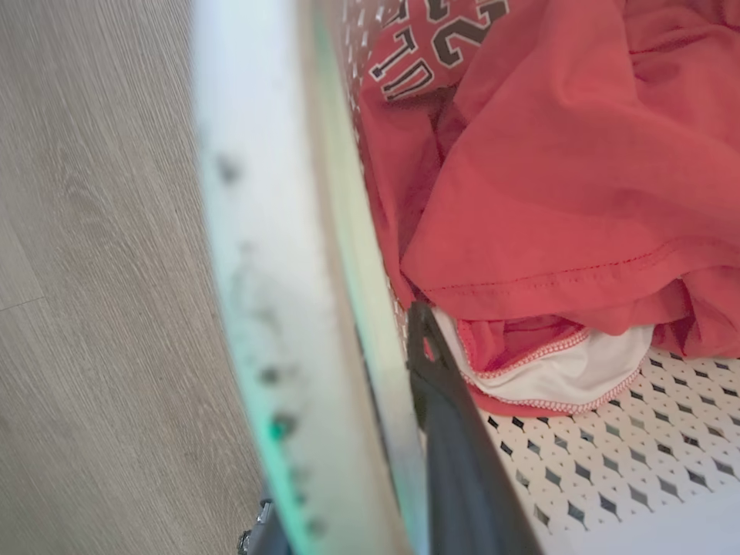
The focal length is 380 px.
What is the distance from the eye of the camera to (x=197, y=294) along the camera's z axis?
40.4 centimetres

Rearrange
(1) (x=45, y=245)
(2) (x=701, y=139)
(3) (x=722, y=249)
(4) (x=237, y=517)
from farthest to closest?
(4) (x=237, y=517), (1) (x=45, y=245), (3) (x=722, y=249), (2) (x=701, y=139)

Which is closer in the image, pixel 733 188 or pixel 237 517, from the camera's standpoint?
pixel 733 188

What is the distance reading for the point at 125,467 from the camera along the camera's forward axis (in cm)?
44.8

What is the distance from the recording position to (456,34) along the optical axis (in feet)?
0.427

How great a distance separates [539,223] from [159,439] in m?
0.472

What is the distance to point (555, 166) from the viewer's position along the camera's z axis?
0.109m

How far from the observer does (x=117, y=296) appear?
15.80 inches

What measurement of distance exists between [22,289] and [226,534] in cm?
35.6

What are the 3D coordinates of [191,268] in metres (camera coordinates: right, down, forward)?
(-0.179, -0.009, 0.398)

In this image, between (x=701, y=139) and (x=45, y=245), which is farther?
(x=45, y=245)

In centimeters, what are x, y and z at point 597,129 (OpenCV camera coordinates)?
(6.2, -4.0, 9.5)

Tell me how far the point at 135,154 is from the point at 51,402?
0.280m

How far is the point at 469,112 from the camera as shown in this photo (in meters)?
0.123

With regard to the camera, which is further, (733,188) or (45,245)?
(45,245)

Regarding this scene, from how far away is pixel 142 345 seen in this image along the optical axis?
414mm

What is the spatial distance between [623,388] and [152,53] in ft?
1.493

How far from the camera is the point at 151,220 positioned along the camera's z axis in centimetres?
38.7

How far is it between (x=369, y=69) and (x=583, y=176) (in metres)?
0.083

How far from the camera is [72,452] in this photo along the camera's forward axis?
441 millimetres

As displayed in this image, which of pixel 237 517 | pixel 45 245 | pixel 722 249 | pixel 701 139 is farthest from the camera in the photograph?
pixel 237 517

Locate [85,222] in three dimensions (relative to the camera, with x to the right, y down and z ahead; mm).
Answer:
(-274, -54, 384)

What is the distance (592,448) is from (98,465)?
1.689 feet
